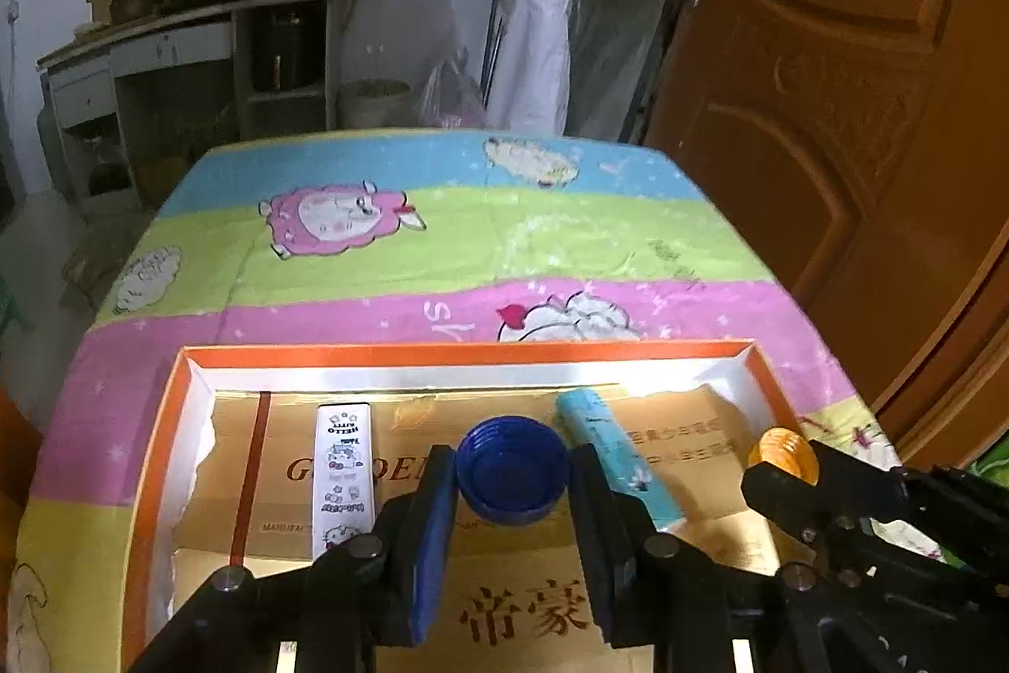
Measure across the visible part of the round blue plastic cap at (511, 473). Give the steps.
Physical size ≈ 3.0 cm
Opposite edges: (511, 415), (511, 526)
Apparent size = 526 - 415 = 111 px
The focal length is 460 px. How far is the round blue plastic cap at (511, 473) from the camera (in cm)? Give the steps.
Distance from the camera = focal length × physical size / apparent size = 460 × 3.0 / 111 = 12.4 cm
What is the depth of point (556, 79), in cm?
122.6
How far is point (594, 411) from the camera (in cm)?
21.4
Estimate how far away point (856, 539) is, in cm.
9.5
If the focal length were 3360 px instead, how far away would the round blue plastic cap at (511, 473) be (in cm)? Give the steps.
Distance from the camera = focal length × physical size / apparent size = 3360 × 3.0 / 111 = 90.8 cm
